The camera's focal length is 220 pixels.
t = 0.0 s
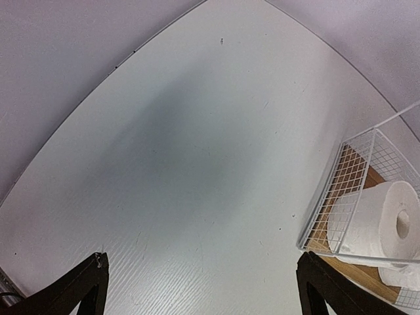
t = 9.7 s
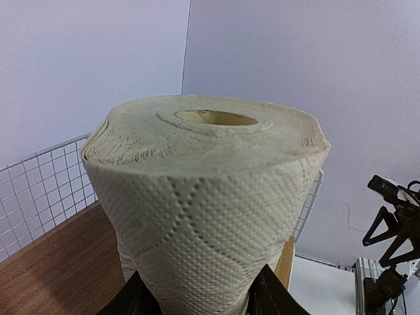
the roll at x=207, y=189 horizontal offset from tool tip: 1 millimeter to the right
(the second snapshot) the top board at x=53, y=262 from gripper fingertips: 112 millimeters
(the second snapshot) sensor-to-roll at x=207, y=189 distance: 48 millimeters
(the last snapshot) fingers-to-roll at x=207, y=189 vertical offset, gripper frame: 60 millimeters up
